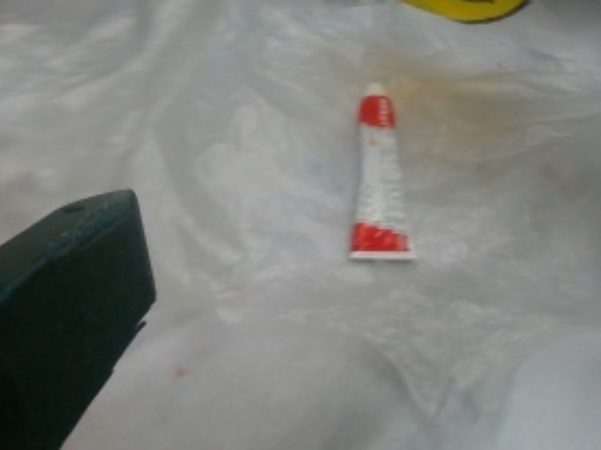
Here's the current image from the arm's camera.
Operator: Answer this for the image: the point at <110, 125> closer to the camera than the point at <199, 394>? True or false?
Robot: False
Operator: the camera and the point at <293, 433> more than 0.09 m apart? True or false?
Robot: True
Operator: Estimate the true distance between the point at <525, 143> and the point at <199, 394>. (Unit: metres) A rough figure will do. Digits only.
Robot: 0.25
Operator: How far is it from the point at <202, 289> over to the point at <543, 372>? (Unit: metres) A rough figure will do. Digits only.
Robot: 0.16
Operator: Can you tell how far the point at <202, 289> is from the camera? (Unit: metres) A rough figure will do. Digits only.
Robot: 0.22
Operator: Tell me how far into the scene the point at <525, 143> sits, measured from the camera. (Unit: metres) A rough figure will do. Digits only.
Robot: 0.30
